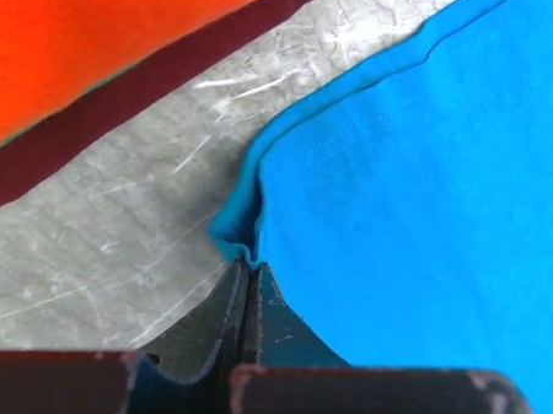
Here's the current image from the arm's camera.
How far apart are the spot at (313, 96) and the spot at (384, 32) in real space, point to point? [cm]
3.9 cm
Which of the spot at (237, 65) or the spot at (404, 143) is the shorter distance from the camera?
The spot at (237, 65)
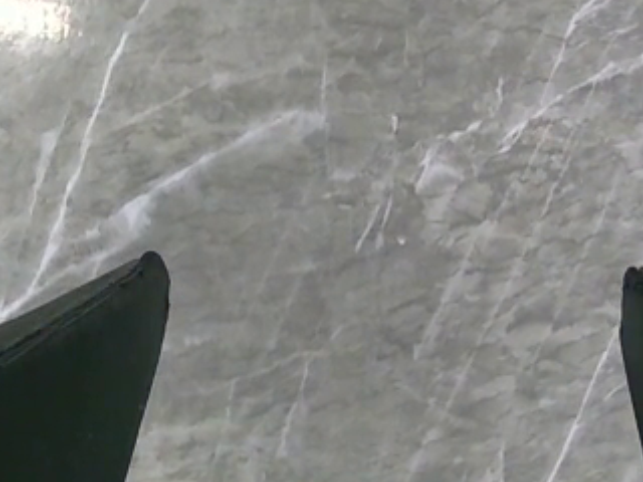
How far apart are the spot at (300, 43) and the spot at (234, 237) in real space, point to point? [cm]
9.1 cm
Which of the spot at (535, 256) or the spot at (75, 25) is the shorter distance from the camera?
The spot at (75, 25)
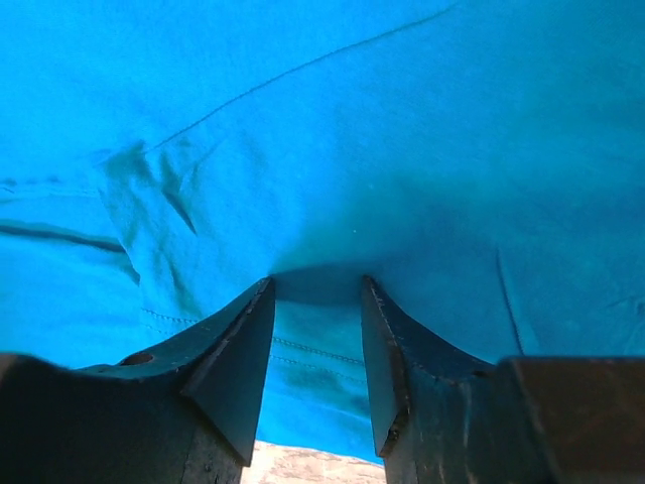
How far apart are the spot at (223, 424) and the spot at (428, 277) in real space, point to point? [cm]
8.1 cm
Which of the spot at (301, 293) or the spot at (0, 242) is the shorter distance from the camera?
The spot at (301, 293)
